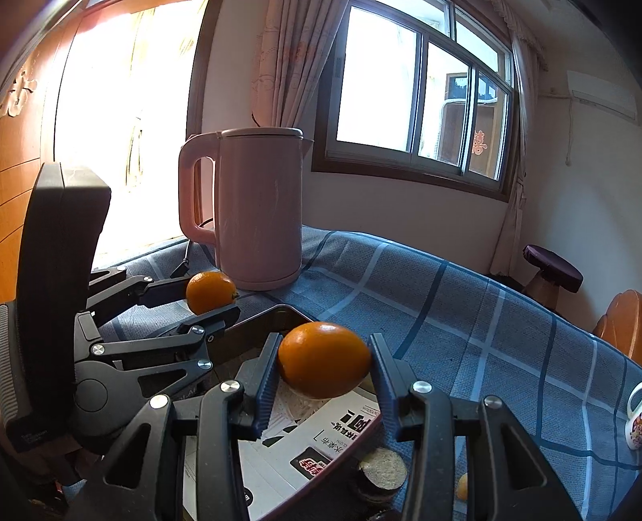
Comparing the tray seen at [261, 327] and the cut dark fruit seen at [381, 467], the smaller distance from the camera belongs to the cut dark fruit.
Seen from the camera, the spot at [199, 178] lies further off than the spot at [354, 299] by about 51cm.
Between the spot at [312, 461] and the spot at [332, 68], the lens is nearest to the spot at [312, 461].
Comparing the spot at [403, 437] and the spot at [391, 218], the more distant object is the spot at [391, 218].
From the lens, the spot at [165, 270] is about 34cm away.
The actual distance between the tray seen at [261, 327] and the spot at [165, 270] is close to 23cm.
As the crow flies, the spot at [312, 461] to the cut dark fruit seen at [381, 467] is 6cm.
